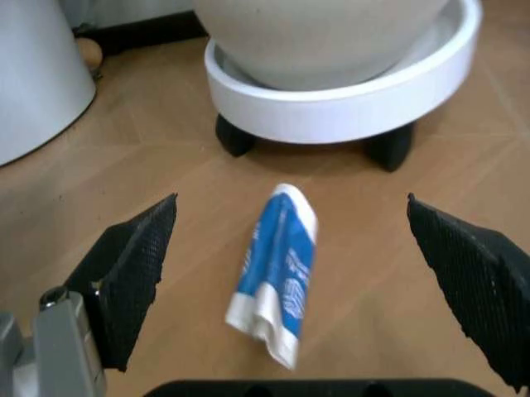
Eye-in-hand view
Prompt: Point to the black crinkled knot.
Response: I can't find the black crinkled knot in this picture.

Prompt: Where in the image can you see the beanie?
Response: I can't see the beanie here.

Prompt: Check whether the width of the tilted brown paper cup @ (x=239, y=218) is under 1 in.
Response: I can't find the tilted brown paper cup in this picture.

